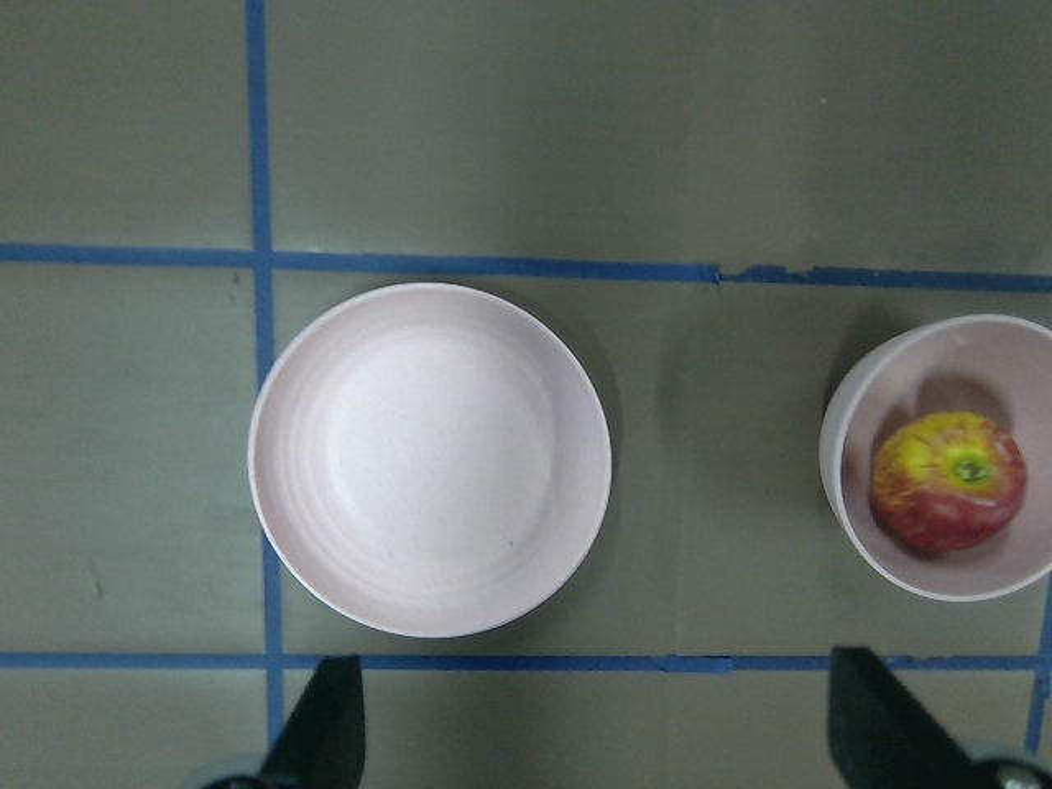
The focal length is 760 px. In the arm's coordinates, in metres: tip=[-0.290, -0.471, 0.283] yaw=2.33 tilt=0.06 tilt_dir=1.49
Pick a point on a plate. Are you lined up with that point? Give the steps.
Plate: pixel (429, 436)
Going straight down, the gripper lands at: (531, 420)
Error right in the image ≈ -0.059 m
Error up in the image ≈ -0.009 m
Image right, in the arm's axes = (cos(yaw), sin(yaw)) = (cos(2.33), sin(2.33)) = (-0.688, 0.725)
Image up, in the arm's axes = (-sin(yaw), cos(yaw)) = (-0.725, -0.688)
Move = error right × image right + error up × image up = -0.059 × (-0.688, 0.725) + (-0.009) × (-0.725, -0.688) = (0.047, -0.037) m
Target = tip + move = (-0.290, -0.471) + (0.047, -0.037) = (-0.243, -0.508) m
Length of the move = √(0.047² + (-0.037)²) = 0.060 m
Lined up (within 0.02 m)? 0.060 ≥ 0.02, so no
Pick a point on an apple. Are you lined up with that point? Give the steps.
Apple: pixel (947, 485)
Going straight down, the gripper lands at: (531, 420)
Error right in the image ≈ 0.215 m
Error up in the image ≈ -0.028 m
Image right, in the arm's axes = (cos(yaw), sin(yaw)) = (cos(2.33), sin(2.33)) = (-0.688, 0.725)
Image up, in the arm's axes = (-sin(yaw), cos(yaw)) = (-0.725, -0.688)
Move = error right × image right + error up × image up = 0.215 × (-0.688, 0.725) + (-0.028) × (-0.725, -0.688) = (-0.128, 0.175) m
Target = tip + move = (-0.290, -0.471) + (-0.128, 0.175) = (-0.418, -0.296) m
Length of the move = √((-0.128)² + 0.175²) = 0.217 m
Lined up (within 0.02 m)? 0.217 ≥ 0.02, so no
